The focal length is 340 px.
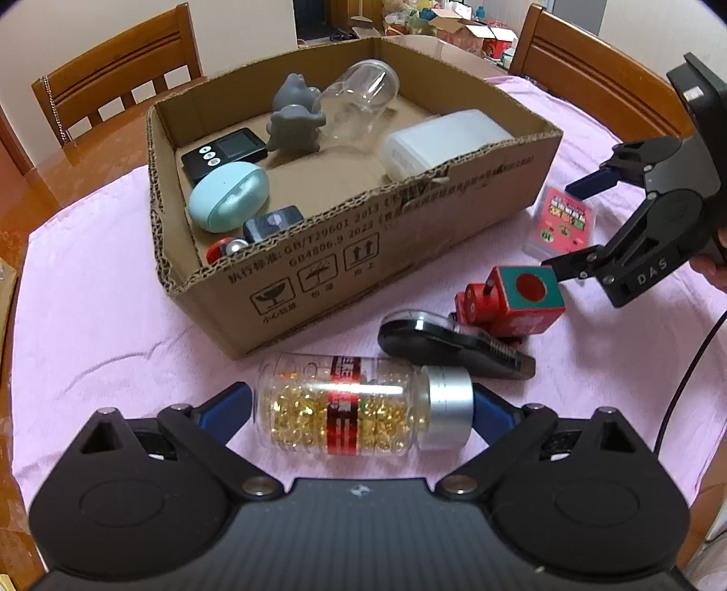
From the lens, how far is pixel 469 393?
0.128 m

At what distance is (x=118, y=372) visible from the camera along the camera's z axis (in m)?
0.177

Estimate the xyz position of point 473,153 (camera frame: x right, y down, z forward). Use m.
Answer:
(0.058, -0.077, 0.153)

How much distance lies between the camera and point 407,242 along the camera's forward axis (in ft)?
0.594

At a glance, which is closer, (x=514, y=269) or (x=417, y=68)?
(x=514, y=269)

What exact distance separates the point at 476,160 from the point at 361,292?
0.324 ft

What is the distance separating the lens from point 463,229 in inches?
8.09

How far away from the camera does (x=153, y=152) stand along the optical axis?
0.597 ft

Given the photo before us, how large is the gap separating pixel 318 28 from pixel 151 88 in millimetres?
3415

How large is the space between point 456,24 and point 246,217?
3223 millimetres

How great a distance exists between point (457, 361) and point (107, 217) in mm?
323

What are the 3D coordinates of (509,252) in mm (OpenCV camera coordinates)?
(106, -39, 224)

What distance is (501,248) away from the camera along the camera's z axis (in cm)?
22.5

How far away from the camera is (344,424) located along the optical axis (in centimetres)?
12.7

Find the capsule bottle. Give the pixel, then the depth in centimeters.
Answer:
[359,409], 12.8 centimeters

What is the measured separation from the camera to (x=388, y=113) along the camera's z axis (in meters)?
0.289

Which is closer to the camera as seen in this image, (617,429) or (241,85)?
(617,429)

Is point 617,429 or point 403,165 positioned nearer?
point 617,429
